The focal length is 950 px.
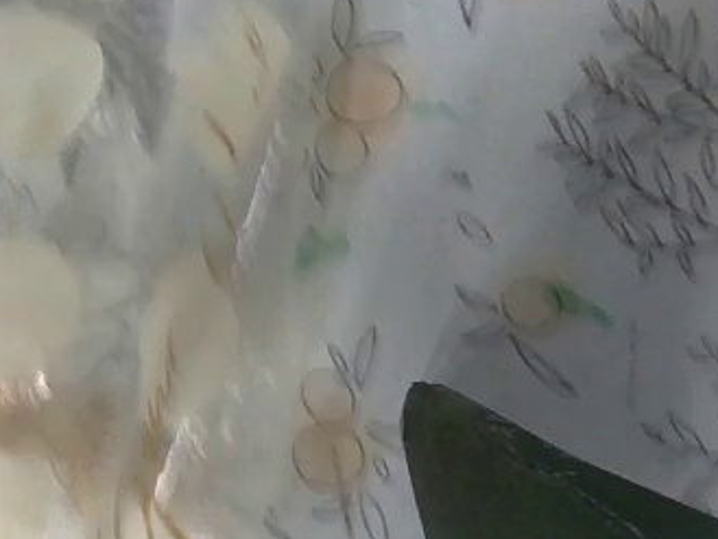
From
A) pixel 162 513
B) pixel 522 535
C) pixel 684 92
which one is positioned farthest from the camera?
pixel 162 513

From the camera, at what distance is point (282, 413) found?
166 millimetres

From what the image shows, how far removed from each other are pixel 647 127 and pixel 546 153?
0.014 metres

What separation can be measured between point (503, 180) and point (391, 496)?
0.054m

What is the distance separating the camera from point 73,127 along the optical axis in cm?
17.8

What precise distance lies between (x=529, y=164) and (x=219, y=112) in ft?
0.177

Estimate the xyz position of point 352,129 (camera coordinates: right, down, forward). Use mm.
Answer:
(-2, -23, 161)

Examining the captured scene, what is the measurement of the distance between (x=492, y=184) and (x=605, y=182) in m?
0.016

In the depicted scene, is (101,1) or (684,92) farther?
(101,1)

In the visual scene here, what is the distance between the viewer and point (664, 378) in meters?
0.147

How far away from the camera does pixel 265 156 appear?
0.544ft

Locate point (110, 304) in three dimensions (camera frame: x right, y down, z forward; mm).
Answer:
(-48, 7, 176)

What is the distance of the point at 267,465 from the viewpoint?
167 mm

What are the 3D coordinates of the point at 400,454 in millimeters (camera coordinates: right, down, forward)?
(6, 31, 159)

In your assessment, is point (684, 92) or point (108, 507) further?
point (108, 507)

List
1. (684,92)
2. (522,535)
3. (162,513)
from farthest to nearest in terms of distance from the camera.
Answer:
(162,513), (684,92), (522,535)

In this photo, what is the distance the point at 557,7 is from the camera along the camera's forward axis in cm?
15.1

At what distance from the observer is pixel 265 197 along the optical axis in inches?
6.54

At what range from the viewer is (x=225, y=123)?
0.168 m

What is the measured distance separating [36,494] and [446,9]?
0.120 meters

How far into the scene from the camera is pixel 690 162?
14.6 cm

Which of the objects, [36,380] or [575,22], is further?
[36,380]

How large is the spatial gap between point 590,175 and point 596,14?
0.024 meters
